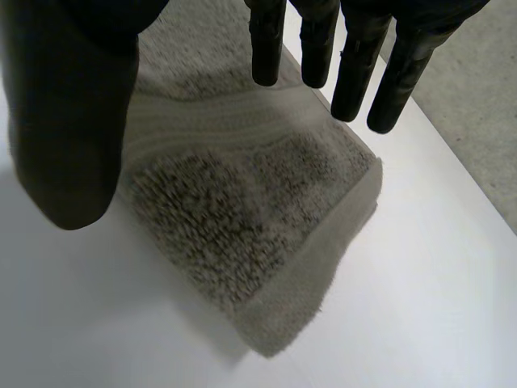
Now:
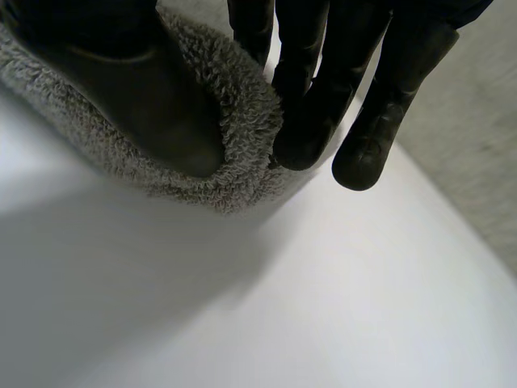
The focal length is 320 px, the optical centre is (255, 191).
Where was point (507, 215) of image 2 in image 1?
out of view
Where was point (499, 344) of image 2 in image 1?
[501, 325]
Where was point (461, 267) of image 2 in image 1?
[471, 242]
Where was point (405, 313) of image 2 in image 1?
[392, 283]
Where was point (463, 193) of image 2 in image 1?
[487, 163]
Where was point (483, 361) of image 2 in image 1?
[478, 341]
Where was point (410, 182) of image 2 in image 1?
[427, 147]
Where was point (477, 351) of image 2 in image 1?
[473, 330]
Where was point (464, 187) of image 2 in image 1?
[489, 156]
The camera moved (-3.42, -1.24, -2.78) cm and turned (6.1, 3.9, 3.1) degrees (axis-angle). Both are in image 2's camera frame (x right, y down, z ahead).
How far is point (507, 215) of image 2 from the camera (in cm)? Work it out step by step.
In image 1: out of view, so can't triangulate
Estimated depth: about 55.7 cm
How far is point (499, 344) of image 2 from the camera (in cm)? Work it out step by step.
In image 1: (501, 325)
Lens distortion: small
Corrected for the turn = (501, 325) rotated by (-6.1, -3.9, -3.1) degrees = (486, 346)
Disparity in x = 486 - 499 = -13 px
Pixels from centre = 486 - 255 = 231 px
Depth = (focal length * move right - pixels from centre * move ahead) / disparity = (320 * (-3.42) - 231 * (-2.78)) / (-13) = (-1094.4 - (-642.18)) / (-13) = -452.22 / (-13) = 34.8 cm
